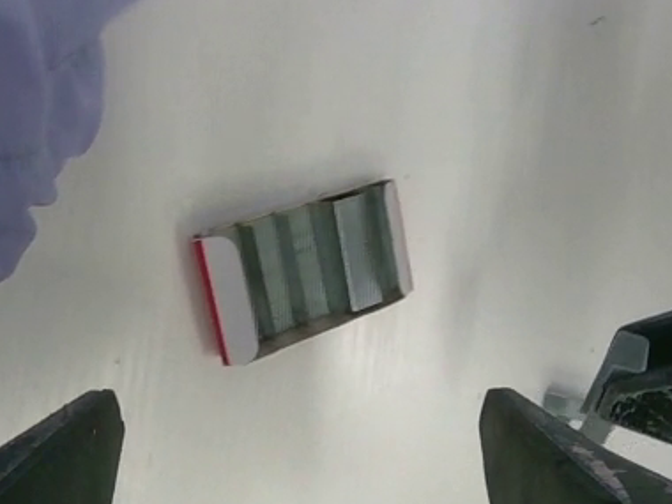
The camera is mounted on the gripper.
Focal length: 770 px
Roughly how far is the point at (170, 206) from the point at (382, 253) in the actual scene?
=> 72 mm.
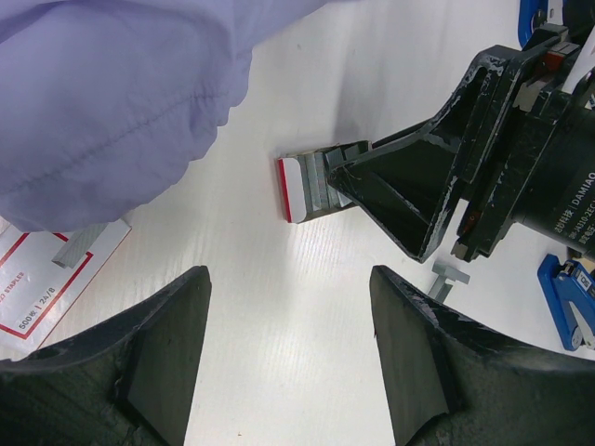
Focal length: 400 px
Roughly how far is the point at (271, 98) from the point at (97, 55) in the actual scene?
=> 123 mm.
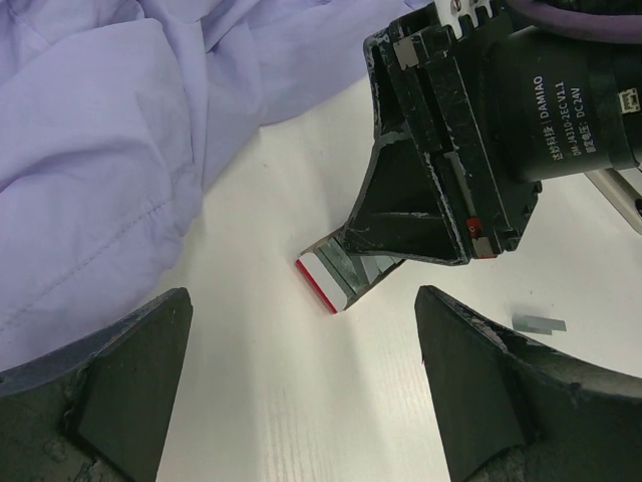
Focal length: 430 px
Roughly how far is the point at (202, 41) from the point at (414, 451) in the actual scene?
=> 242 mm.
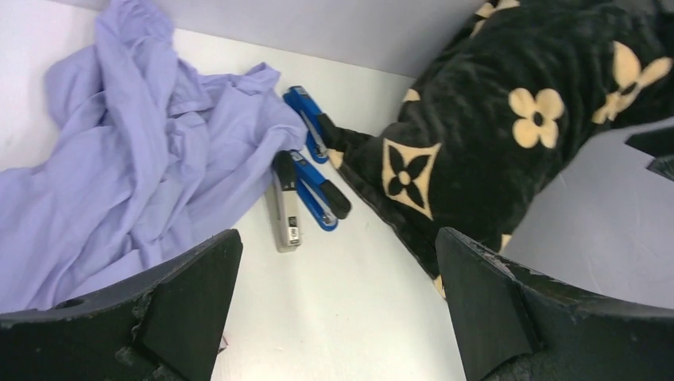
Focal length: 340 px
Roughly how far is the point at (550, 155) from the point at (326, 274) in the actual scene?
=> 437 mm.
